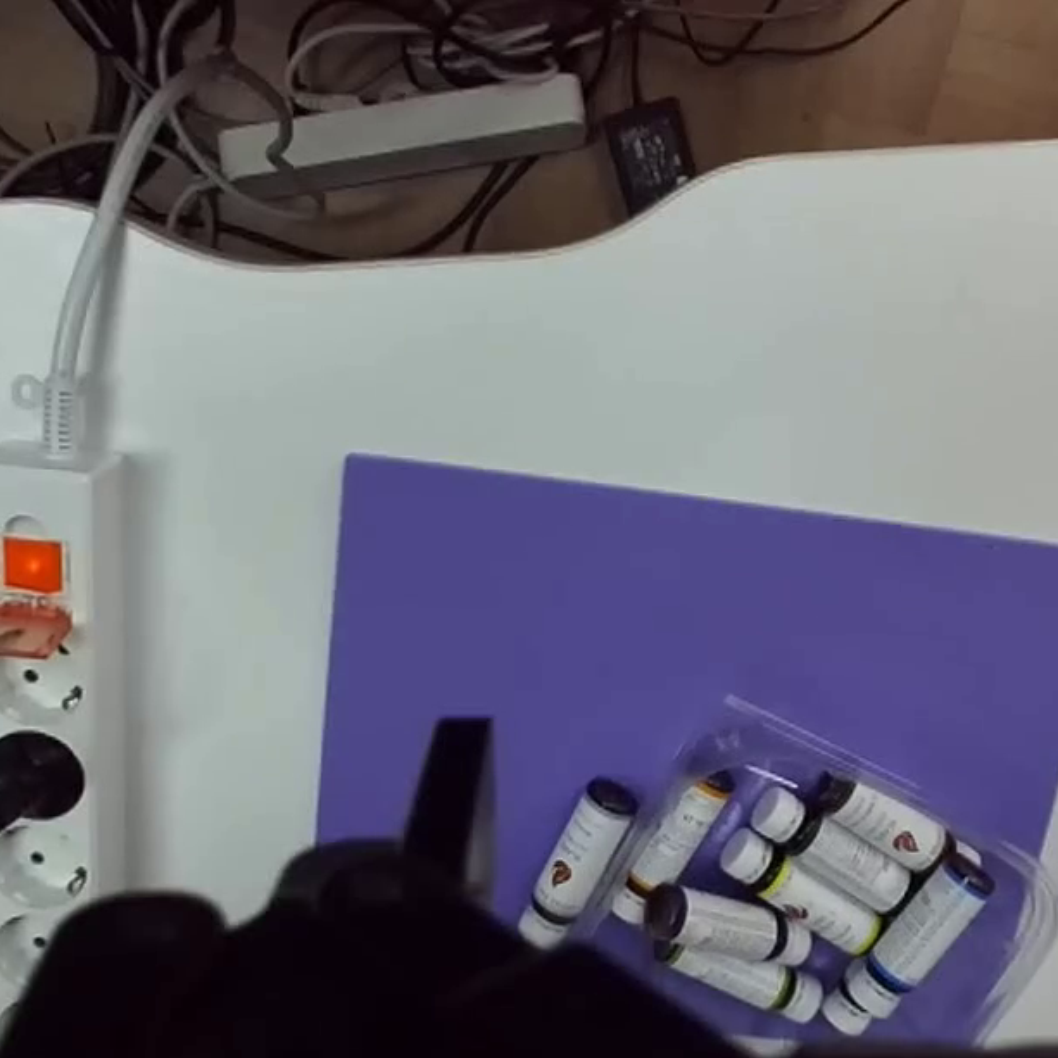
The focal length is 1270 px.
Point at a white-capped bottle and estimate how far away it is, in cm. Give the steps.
Position in the image: (677, 834)
Opposite edges: (622, 917), (722, 770)
Apparent size = √((722 − 622)² + (917 − 770)²) = 178 px
Physical size ≈ 8.0 cm
Distance from the camera = focal length × physical size ÷ apparent size = 1270 × 8.0 ÷ 178 = 57.1 cm
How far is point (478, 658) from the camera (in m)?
0.54
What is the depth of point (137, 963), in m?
0.10
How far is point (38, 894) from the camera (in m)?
0.53
